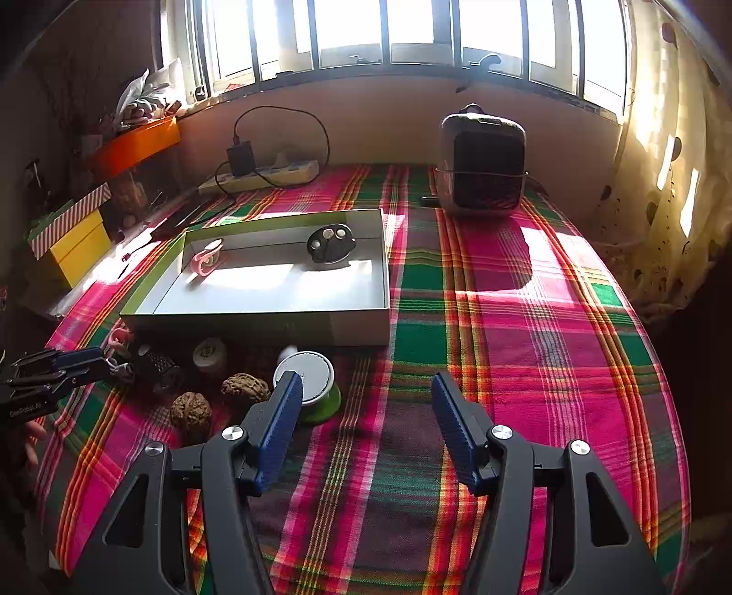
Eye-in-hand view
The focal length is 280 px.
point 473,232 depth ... 307 millimeters
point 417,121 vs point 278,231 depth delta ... 167 millimeters
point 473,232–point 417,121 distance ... 318 millimeters
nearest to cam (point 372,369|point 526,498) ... Point 526,498
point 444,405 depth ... 100 millimeters
